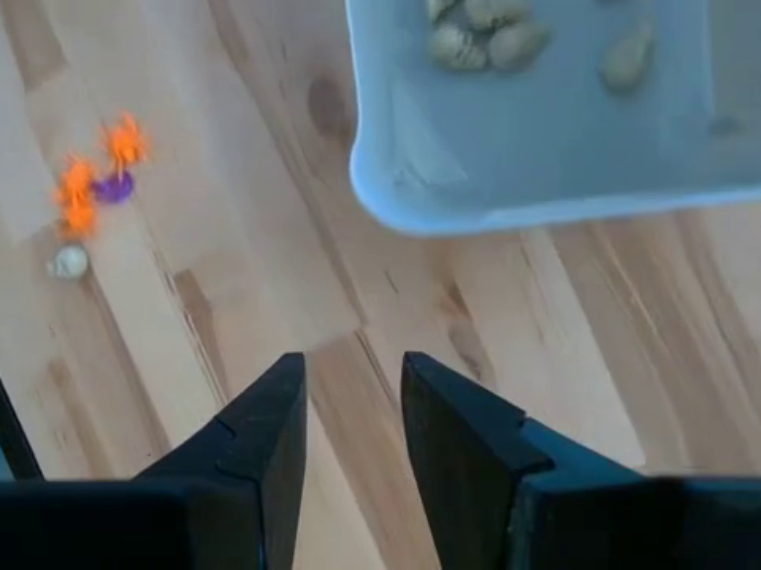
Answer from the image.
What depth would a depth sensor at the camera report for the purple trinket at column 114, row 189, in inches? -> around 10.8 in
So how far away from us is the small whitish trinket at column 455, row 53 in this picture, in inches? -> around 8.4 in
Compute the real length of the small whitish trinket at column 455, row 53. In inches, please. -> around 1.0 in
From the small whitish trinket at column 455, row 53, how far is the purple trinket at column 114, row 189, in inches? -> around 7.2 in
